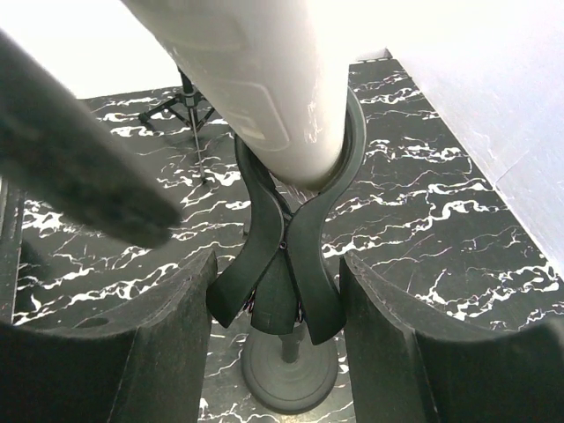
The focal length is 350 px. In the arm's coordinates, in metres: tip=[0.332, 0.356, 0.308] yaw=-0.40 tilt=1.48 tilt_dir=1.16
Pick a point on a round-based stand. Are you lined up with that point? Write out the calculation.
Round-based stand: at (288, 374)
Going straight down, the gripper lands at: (279, 260)
Gap right in the image ≈ 0.030 m
Gap up in the image ≈ 0.007 m (as if seen from straight overhead; perspective puts the point's pixel below the landing spot)
Image right, in the arm's axes = (cos(yaw), sin(yaw)) = (cos(-0.40), sin(-0.40)) = (0.921, -0.389)
Image up, in the arm's axes = (-sin(yaw), cos(yaw)) = (0.389, 0.921)
Move = gap right × image right + gap up × image up = 0.030 × (0.921, -0.389) + 0.007 × (0.389, 0.921) = (0.030, -0.005) m
New position = tip + move = (0.332, 0.356) + (0.030, -0.005) = (0.362, 0.351) m
Distance to move = √(0.030² + (-0.005)²) = 0.030 m
Lined up (within 0.02 m)? 0.030 ≥ 0.02, so no
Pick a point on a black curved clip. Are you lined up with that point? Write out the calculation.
Black curved clip: at (278, 266)
Going straight down, the gripper lands at: (279, 260)
Gap right in the image ≈ -0.001 m
Gap up in the image ≈ -0.012 m
Image right, in the arm's axes = (cos(yaw), sin(yaw)) = (cos(-0.40), sin(-0.40)) = (0.921, -0.389)
Image up, in the arm's axes = (-sin(yaw), cos(yaw)) = (0.389, 0.921)
Move = gap right × image right + gap up × image up = -0.001 × (0.921, -0.389) + (-0.012) × (0.389, 0.921) = (-0.006, -0.011) m
New position = tip + move = (0.332, 0.356) + (-0.006, -0.011) = (0.326, 0.345) m
Distance to move = √((-0.006)² + (-0.011)²) = 0.013 m
Lined up (within 0.02 m)? 0.013 < 0.02, so yes
